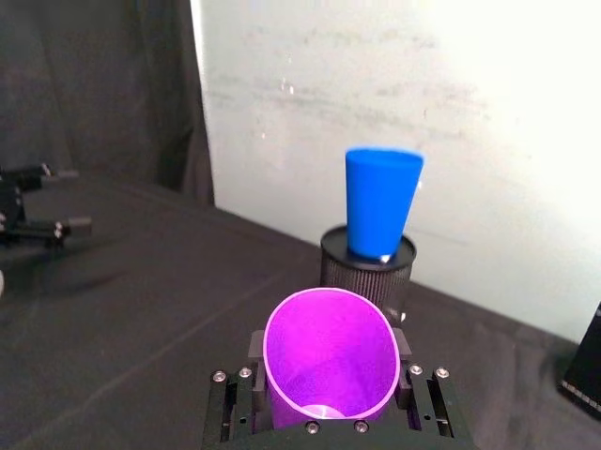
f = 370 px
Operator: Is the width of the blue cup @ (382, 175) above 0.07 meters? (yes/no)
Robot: No
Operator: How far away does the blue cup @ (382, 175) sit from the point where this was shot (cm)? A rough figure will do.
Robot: Around 27 centimeters.
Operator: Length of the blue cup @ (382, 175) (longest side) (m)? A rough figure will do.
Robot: It's 0.10 meters long.
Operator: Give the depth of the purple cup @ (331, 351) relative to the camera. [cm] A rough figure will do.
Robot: Maybe 17 centimeters.
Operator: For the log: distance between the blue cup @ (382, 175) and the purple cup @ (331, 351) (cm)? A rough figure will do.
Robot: I'd say 15 centimeters.
